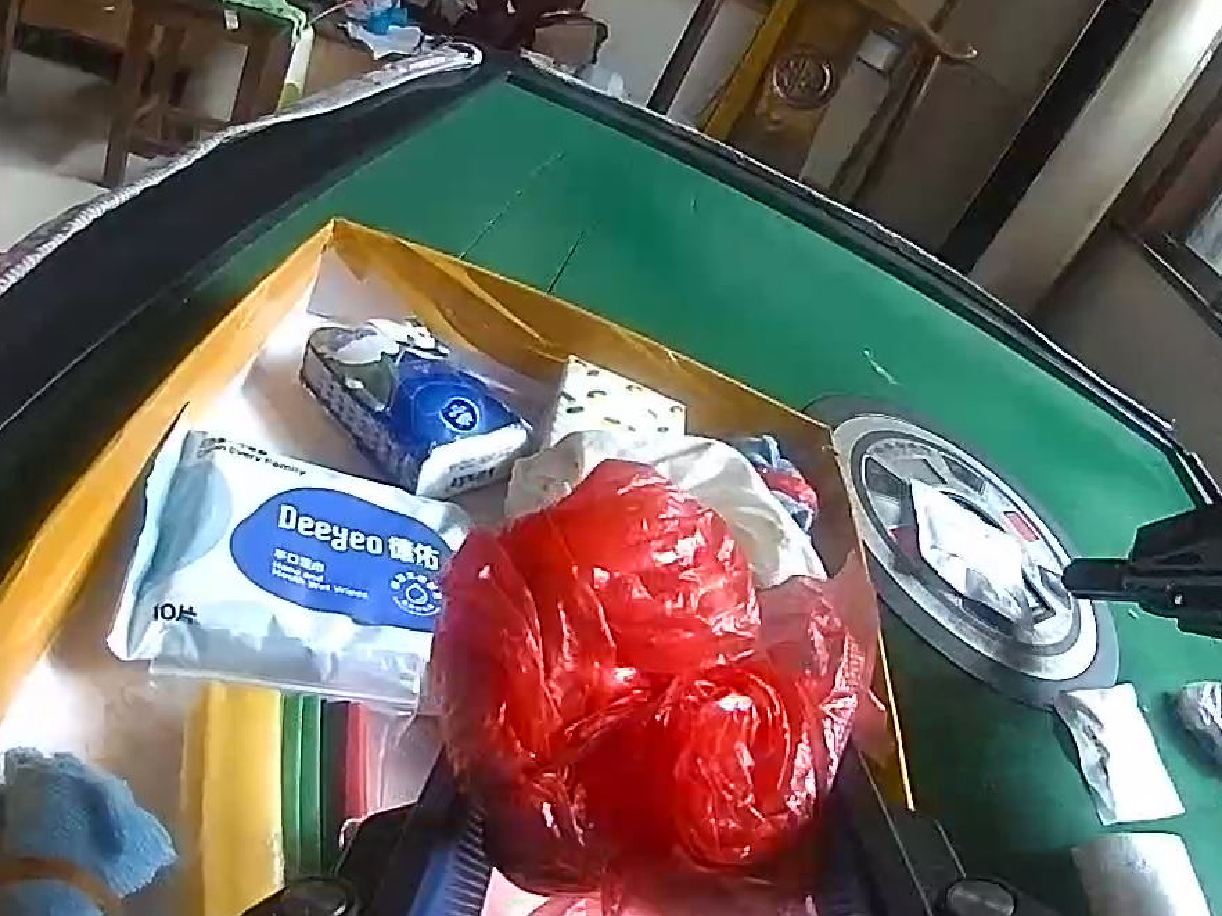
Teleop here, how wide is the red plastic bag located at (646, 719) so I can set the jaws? approximately 2.0 inches
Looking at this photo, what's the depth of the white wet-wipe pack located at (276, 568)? approximately 8.0 inches
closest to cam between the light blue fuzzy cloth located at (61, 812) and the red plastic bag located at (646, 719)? the red plastic bag
